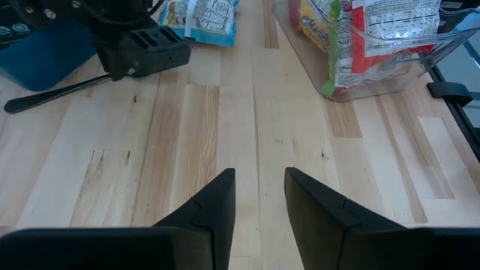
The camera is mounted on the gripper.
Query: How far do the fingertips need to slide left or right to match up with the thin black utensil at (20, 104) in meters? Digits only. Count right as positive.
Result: -0.265
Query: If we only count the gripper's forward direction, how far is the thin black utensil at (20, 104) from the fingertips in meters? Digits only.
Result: 0.175
